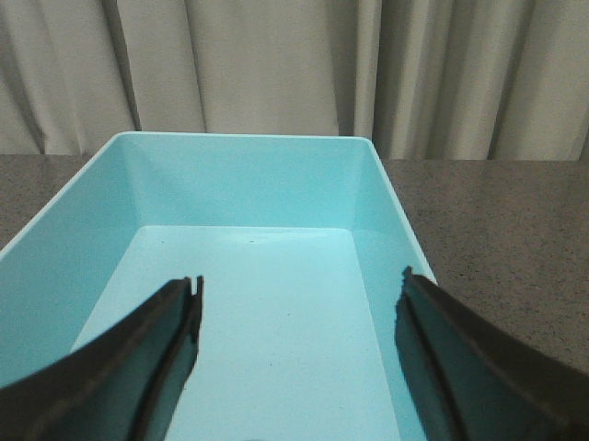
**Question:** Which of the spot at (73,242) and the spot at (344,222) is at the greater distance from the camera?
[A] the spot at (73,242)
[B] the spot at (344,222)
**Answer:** [B] the spot at (344,222)

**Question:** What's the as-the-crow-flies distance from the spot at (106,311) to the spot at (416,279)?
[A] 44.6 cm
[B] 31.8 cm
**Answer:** [B] 31.8 cm

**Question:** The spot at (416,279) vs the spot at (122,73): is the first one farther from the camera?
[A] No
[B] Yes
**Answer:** [A] No

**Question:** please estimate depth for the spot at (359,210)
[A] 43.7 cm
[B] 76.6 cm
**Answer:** [A] 43.7 cm

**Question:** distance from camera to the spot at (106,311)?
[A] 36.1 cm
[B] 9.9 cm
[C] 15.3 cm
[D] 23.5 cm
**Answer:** [A] 36.1 cm

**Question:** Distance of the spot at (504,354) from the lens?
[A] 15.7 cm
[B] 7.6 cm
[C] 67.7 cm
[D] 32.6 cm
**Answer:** [B] 7.6 cm

